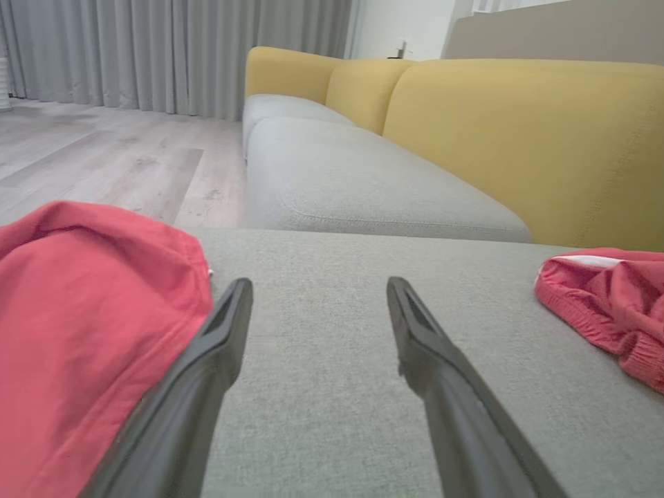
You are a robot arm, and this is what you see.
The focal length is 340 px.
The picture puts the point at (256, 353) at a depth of 0.21 m.
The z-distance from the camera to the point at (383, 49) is 2.48 m.
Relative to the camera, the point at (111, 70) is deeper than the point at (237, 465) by 2.83 m.
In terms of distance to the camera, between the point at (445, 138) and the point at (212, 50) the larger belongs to the point at (212, 50).
